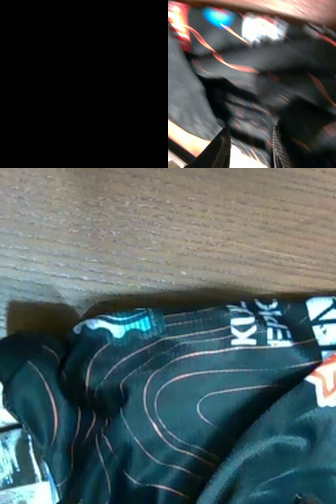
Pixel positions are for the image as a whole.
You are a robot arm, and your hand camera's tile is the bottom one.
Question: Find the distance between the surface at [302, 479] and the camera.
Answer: about 215 millimetres

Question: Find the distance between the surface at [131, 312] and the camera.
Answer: about 206 millimetres

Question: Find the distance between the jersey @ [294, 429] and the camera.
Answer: about 208 millimetres

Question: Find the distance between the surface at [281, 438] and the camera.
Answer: about 207 millimetres

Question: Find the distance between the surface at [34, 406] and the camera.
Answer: about 187 millimetres

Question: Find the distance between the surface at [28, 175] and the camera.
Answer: about 189 millimetres

